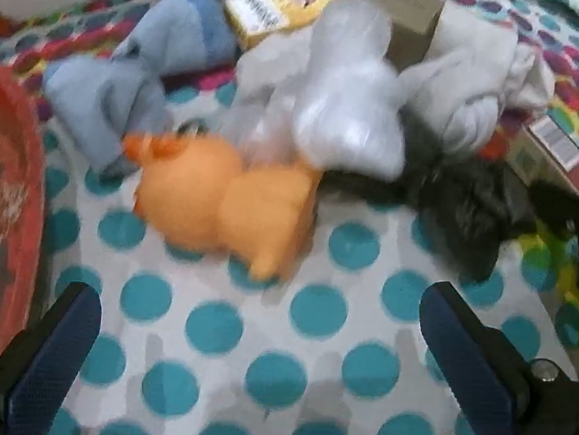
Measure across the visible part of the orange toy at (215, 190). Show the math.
Actual size ≈ 4.5 cm
Edge pixels: (197, 251), (230, 144)
Size in the image = √((230 − 197)² + (251 − 144)²) = 112 px
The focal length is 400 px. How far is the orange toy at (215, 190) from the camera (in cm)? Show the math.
Depth = focal length × actual size ÷ size in the image = 400 × 4.5 ÷ 112 = 16.1 cm
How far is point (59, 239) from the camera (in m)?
0.184
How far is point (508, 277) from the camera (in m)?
0.160
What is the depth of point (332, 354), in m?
0.149
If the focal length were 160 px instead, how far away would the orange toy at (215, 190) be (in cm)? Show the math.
Depth = focal length × actual size ÷ size in the image = 160 × 4.5 ÷ 112 = 6.4 cm
